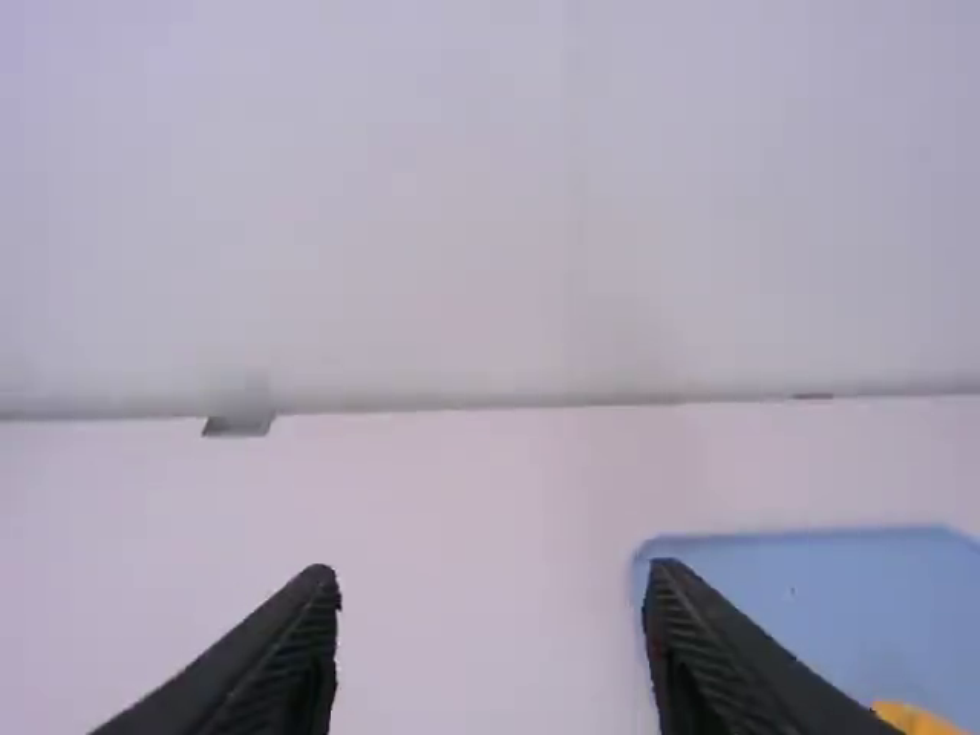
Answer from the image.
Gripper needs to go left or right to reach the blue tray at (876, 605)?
right
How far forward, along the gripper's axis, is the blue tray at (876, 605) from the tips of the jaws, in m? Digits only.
0.237
